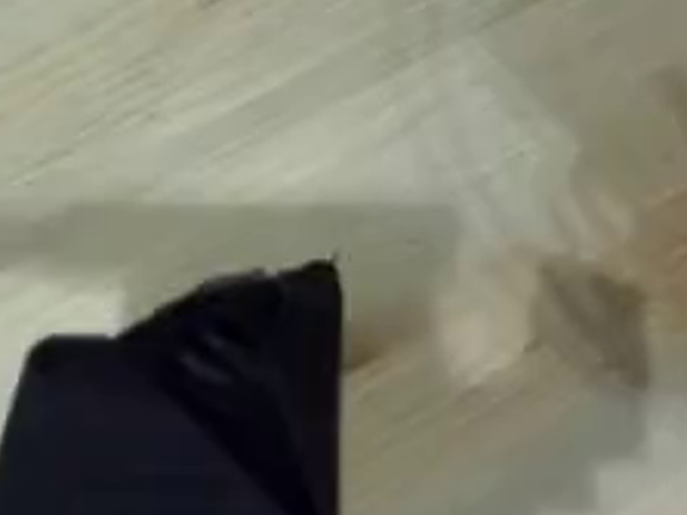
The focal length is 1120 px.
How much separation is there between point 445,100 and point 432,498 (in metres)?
0.148

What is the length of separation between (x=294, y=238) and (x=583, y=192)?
11.2cm

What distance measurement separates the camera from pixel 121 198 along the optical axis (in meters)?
0.407

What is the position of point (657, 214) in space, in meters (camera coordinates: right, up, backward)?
(0.121, 0.017, -0.431)

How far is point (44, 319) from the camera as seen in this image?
40.1 centimetres

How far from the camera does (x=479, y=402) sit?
417mm

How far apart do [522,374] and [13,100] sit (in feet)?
0.696

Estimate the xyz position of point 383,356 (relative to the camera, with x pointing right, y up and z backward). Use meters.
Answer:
(0.015, -0.036, -0.414)

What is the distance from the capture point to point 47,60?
40.8 centimetres

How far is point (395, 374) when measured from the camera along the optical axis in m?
0.414

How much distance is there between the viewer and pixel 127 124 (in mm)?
410

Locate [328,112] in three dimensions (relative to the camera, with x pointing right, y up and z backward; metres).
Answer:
(-0.006, 0.054, -0.419)

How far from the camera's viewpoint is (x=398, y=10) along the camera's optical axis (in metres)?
0.425

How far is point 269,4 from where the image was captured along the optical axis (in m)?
0.419

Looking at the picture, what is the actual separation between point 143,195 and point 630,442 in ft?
0.664

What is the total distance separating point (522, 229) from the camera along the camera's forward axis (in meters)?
0.424
